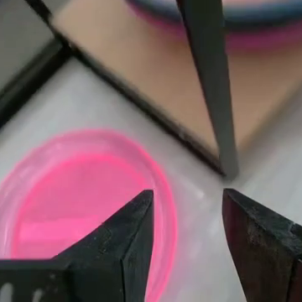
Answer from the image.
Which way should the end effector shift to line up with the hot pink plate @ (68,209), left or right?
left
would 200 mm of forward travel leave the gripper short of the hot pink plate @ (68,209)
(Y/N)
N
